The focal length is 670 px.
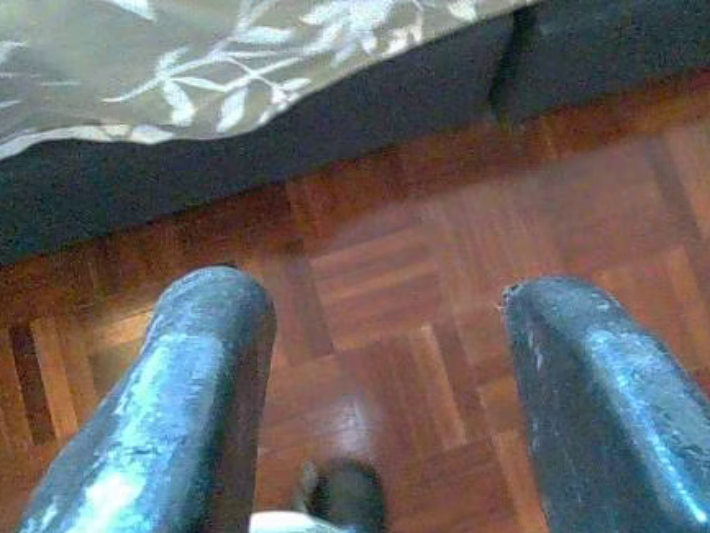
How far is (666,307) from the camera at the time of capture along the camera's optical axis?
68.4 centimetres

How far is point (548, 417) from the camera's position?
88mm

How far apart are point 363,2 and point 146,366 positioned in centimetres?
39.6

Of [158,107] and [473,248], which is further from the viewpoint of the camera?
[473,248]

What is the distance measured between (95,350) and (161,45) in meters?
0.426

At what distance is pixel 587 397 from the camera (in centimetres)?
7.2

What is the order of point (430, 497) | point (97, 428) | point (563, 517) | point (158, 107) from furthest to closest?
1. point (430, 497)
2. point (158, 107)
3. point (563, 517)
4. point (97, 428)

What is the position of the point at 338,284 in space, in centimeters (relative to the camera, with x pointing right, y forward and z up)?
(-1.7, 71.0, -1.9)

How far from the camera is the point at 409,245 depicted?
27.97 inches

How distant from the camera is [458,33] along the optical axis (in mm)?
484

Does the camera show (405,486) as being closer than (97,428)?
No

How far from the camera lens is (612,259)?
0.694 m

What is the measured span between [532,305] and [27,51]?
362 millimetres

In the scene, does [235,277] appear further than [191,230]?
No

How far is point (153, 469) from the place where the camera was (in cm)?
5.8

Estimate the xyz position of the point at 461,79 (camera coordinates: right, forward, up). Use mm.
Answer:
(91, 560, 160)

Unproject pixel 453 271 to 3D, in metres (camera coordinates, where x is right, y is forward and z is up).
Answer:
(0.105, 0.704, -0.005)

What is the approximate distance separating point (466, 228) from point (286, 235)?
19.5cm

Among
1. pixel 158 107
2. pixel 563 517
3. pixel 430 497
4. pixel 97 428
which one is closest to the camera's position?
pixel 97 428

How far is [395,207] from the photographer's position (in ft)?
2.351

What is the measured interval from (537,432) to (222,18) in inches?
13.85

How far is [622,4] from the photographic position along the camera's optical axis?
47.5 centimetres

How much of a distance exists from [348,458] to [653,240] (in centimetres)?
39.6
